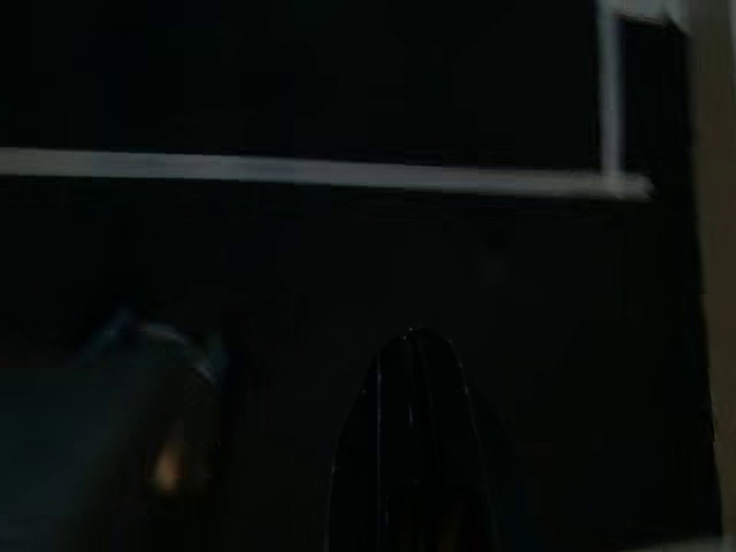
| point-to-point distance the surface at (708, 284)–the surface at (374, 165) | 20.4 in |
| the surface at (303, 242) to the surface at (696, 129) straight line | 24.4 in |
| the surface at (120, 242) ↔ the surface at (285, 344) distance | 9.3 in |
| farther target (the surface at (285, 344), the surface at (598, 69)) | the surface at (598, 69) |
